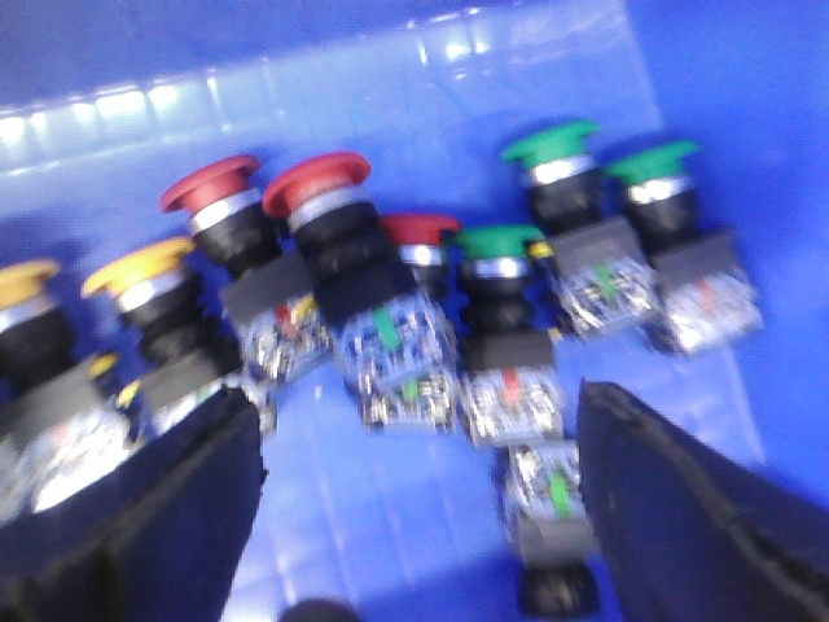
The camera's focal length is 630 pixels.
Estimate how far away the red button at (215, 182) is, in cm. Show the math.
Real size ≈ 3.7 cm
Opposite edges: (162, 208), (260, 161)
Size in pixels = √((260 - 162)² + (208 - 161)²) = 109 px
Distance = focal length × real size / size in pixels = 630 × 3.7 / 109 = 21.4 cm
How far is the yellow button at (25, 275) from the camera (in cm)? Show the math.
Real size ≈ 1.2 cm
Opposite edges: (21, 263), (33, 297)
Size in pixels = √((33 - 21)² + (297 - 263)²) = 36 px
Distance = focal length × real size / size in pixels = 630 × 1.2 / 36 = 21.0 cm
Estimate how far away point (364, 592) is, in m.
0.243
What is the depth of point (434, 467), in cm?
25.1
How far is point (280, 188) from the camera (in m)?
0.207
